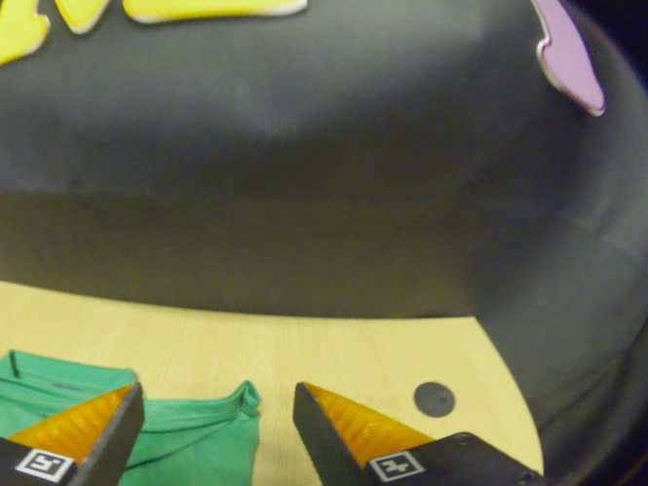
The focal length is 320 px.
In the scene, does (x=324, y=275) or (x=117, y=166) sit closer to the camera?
(x=117, y=166)

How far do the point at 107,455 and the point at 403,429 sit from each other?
4.31 inches

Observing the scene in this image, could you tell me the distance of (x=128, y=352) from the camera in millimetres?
251

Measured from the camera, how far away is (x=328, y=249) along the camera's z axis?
295 millimetres

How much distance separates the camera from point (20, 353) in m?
0.184

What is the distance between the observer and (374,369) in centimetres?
31.0

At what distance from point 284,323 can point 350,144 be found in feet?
0.772

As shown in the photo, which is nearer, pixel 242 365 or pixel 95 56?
pixel 95 56

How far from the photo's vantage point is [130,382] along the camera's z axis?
214mm

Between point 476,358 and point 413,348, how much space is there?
3.97 inches

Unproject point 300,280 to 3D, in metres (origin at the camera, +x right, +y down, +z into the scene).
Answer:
(-0.023, 0.044, 0.321)

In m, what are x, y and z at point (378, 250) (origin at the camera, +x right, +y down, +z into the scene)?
(0.055, 0.008, 0.306)

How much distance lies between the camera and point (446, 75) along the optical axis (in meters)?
0.207

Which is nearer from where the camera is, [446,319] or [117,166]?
[117,166]

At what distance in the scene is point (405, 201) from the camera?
10.68 inches

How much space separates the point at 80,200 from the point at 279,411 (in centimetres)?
28.4

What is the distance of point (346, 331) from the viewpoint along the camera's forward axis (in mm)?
361

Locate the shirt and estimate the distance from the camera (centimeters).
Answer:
(170, 483), 13.9 centimeters
